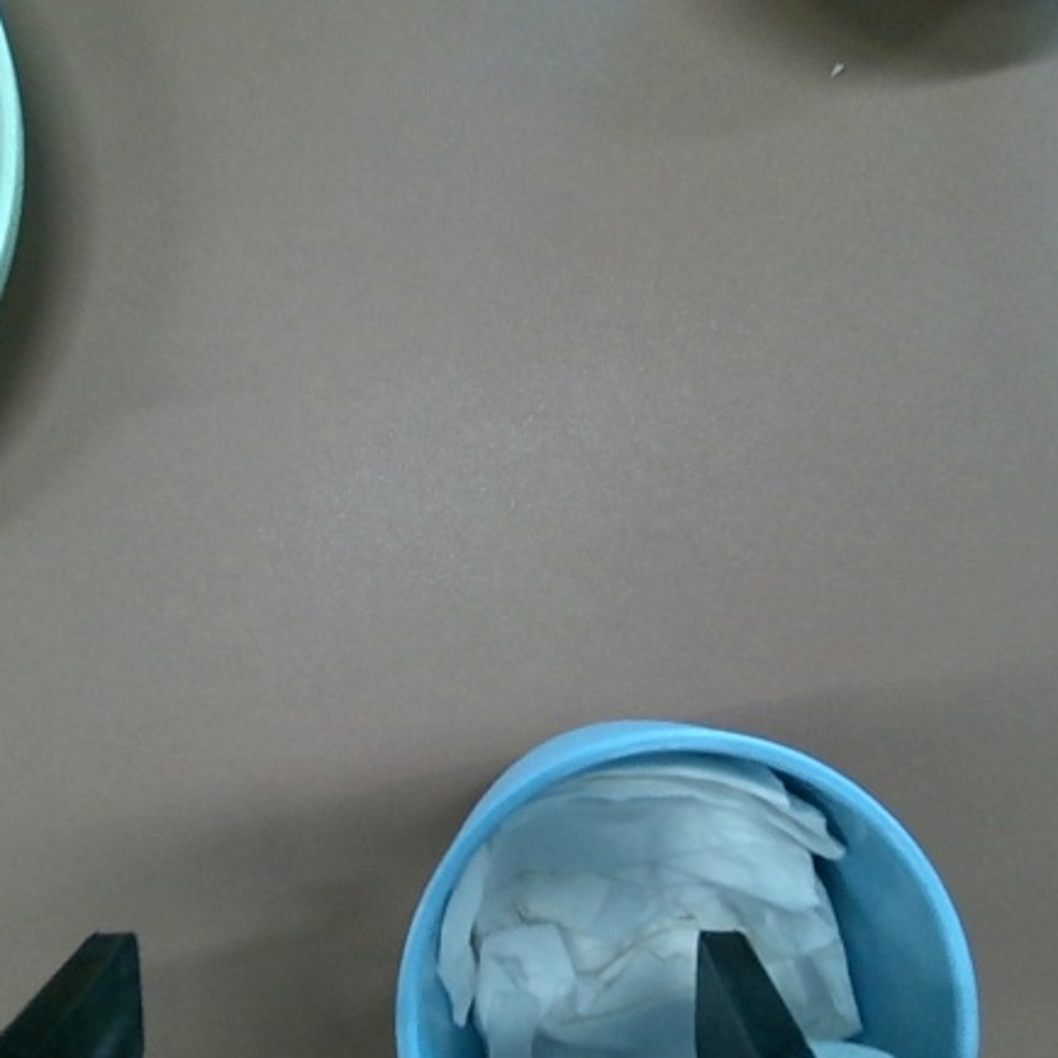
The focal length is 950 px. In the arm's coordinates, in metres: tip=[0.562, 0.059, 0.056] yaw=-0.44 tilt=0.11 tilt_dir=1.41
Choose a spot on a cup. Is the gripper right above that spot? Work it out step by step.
Cup: pixel (908, 956)
Where the gripper would land: (421, 952)
Error right in the picture ≈ 0.081 m
Error up in the picture ≈ 0.003 m
Picture right, in the arm's axes = (cos(yaw), sin(yaw)) = (cos(-0.44), sin(-0.44)) = (0.905, -0.426)
Picture up, in the arm's axes = (-sin(yaw), cos(yaw)) = (0.426, 0.905)
Move = error right · picture right + error up · picture up = 0.081 · (0.905, -0.426) + 0.003 · (0.426, 0.905) = (0.075, -0.032) m
Goal = tip + move = (0.562, 0.059) + (0.075, -0.032) = (0.637, 0.027) m
Distance to move = √(0.075² + (-0.032)²) = 0.082 m
Lined up (within 0.02 m)? 0.082 ≥ 0.02, so no
